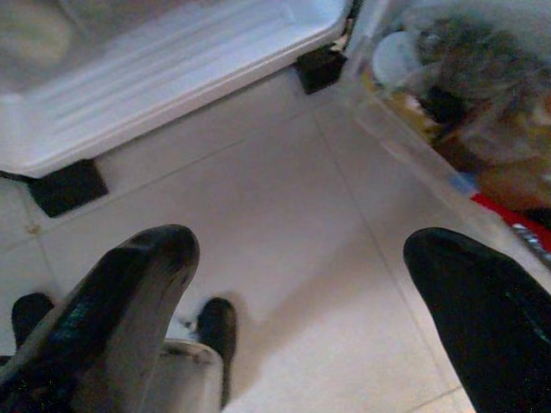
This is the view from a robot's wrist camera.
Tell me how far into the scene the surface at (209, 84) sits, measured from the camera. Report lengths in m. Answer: 0.590 meters
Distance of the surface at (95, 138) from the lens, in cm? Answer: 58.1 centimeters
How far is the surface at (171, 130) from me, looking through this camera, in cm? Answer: 63.9 centimeters
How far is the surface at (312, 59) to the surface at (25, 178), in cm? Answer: 54.8 centimeters
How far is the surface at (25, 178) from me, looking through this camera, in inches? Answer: 23.8 inches
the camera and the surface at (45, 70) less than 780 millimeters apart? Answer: Yep
